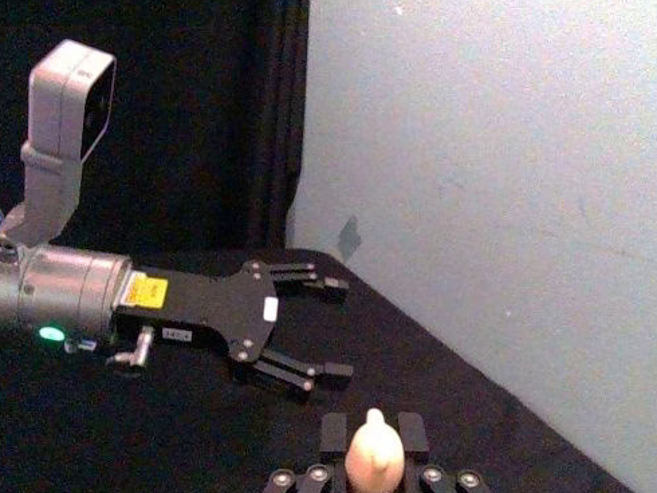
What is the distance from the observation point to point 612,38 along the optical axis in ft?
1.387

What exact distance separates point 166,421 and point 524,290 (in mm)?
350

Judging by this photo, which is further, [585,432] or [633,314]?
[585,432]

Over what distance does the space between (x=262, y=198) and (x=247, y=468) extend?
63.0 cm

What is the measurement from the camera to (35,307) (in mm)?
309

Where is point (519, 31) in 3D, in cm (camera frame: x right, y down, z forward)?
(18.5, -20.8, 50.7)

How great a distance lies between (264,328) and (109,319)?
0.302 feet

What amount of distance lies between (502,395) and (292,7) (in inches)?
27.72

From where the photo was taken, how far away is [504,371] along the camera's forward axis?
0.539m

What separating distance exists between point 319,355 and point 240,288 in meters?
0.232

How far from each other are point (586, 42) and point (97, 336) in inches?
17.44

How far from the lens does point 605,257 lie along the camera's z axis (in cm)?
43.5

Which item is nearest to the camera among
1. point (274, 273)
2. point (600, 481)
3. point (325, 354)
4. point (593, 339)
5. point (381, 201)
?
point (274, 273)

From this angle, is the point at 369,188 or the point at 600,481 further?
the point at 369,188

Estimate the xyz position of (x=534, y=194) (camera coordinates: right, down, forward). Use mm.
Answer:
(197, -49, 499)

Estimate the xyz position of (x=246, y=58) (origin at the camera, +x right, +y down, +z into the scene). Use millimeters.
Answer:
(-141, -325, 924)

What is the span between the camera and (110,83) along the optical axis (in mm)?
259

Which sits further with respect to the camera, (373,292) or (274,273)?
(373,292)

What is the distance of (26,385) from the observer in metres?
0.446

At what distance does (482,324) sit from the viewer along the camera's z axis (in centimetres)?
56.8

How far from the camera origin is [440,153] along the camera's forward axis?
24.45 inches

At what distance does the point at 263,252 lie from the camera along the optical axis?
867 millimetres

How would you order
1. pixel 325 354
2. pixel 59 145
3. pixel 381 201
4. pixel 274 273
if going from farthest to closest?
pixel 381 201 > pixel 325 354 > pixel 274 273 > pixel 59 145
